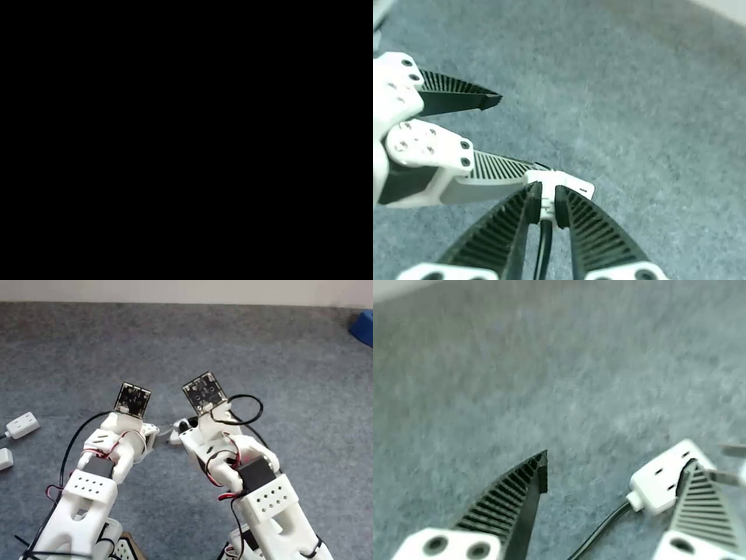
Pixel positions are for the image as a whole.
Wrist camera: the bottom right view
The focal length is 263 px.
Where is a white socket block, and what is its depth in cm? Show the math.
Position in the image: (663, 479)
Edge pixels: (632, 506), (701, 451)
Span in pixels = sqrt((701 - 632)^2 + (506 - 451)^2) = 88 px
Real span ≈ 5.9 cm
Depth = focal length * real span / span in pixels = 263 * 5.9 / 88 = 17.6 cm
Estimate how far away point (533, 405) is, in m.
0.23
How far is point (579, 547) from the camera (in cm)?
17.5
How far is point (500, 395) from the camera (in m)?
0.24
